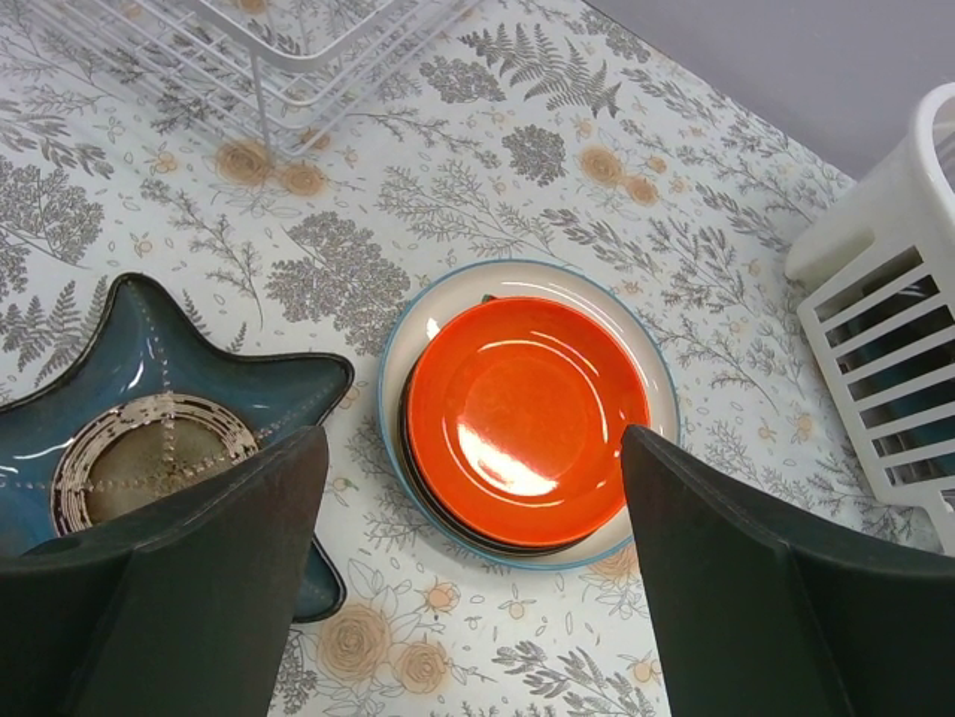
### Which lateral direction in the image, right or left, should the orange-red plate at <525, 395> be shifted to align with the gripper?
left

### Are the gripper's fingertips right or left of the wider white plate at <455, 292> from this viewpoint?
right

